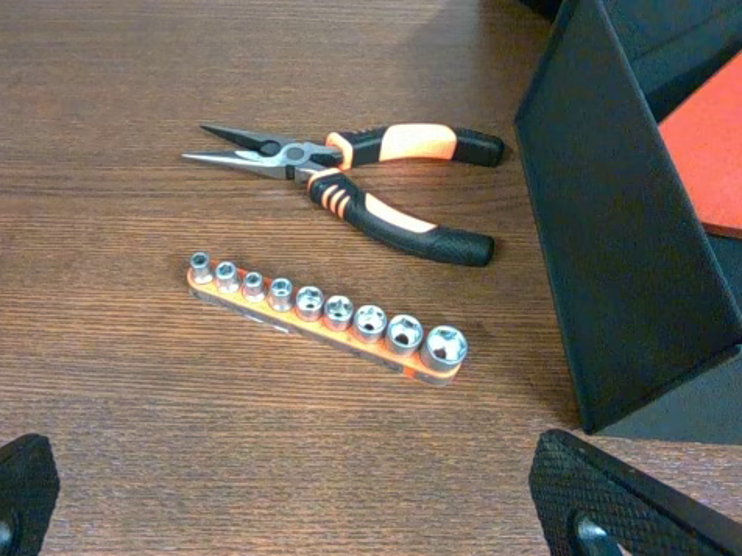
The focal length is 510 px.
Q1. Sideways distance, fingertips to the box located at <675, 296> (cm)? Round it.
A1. From here, 11 centimetres to the right.

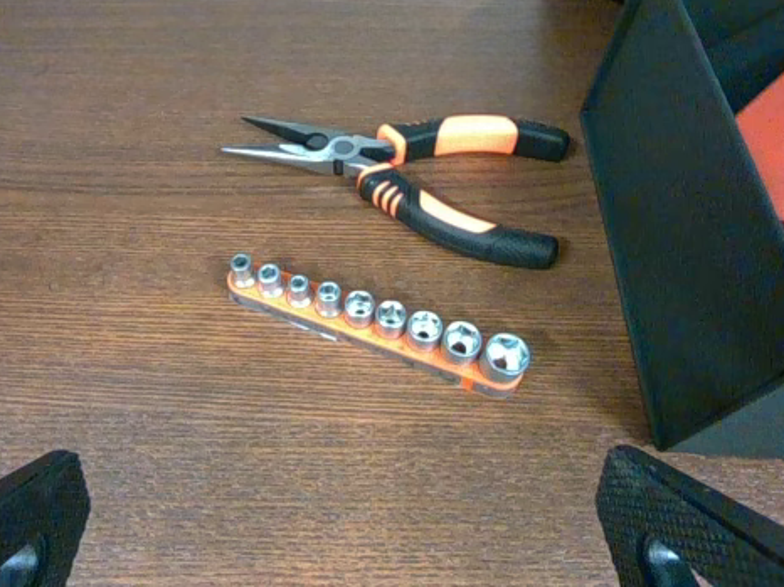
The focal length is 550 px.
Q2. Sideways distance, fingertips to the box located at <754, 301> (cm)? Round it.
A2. From here, 11 centimetres to the right.

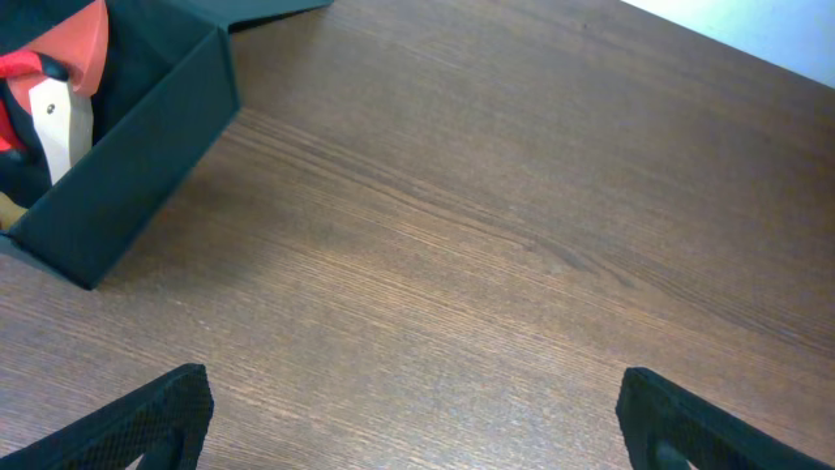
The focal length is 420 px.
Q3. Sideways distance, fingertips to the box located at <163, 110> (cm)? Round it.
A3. From here, 16 centimetres to the left.

